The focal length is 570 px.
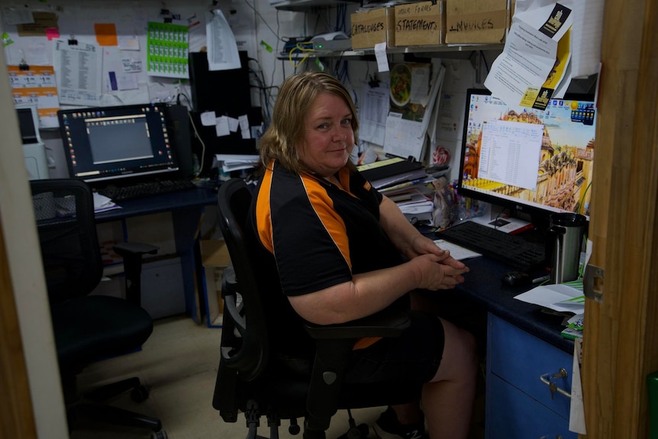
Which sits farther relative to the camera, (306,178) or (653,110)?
(306,178)

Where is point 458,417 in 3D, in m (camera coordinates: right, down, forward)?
(0.38, 0.58, 1.67)

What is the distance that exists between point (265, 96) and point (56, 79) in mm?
1120

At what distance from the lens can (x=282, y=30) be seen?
330 centimetres

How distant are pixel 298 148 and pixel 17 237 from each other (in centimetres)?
110

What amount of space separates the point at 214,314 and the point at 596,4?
2.61 metres

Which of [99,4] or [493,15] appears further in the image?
[99,4]

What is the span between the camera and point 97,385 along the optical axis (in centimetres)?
255

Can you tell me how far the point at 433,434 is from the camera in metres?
1.71

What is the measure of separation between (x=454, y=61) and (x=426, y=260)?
105 cm

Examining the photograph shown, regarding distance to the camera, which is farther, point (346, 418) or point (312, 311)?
point (346, 418)

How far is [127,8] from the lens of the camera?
296 centimetres

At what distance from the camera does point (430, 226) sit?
7.11 ft

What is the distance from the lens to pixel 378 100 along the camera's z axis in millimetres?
2713

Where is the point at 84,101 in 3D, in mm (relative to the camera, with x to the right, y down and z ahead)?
(-1261, -606, 2943)

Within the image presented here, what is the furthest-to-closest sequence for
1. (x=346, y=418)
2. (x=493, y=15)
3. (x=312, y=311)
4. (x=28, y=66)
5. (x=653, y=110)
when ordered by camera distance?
(x=28, y=66) > (x=346, y=418) > (x=493, y=15) > (x=312, y=311) > (x=653, y=110)

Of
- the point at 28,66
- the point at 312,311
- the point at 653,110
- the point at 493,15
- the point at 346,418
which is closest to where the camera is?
the point at 653,110

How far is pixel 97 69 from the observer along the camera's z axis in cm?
294

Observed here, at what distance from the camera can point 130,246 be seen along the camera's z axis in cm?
225

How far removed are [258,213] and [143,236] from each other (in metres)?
1.91

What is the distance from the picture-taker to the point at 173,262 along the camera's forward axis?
3.19 meters

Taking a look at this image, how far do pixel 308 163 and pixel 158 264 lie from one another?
1.85 meters

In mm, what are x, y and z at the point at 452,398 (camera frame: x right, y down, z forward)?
(358, 521, 1658)
